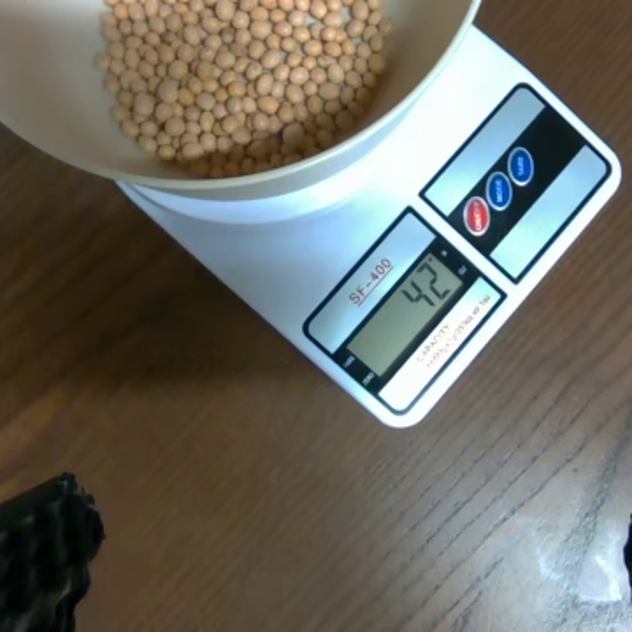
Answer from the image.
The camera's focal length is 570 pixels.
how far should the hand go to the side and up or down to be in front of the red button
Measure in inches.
Right by 1.8 in and up by 0.3 in
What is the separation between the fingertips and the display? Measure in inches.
Approx. 6.0 in
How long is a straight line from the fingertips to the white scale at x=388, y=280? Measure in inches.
Approx. 5.9 in
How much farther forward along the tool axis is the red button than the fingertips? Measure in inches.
Approx. 6.6 in
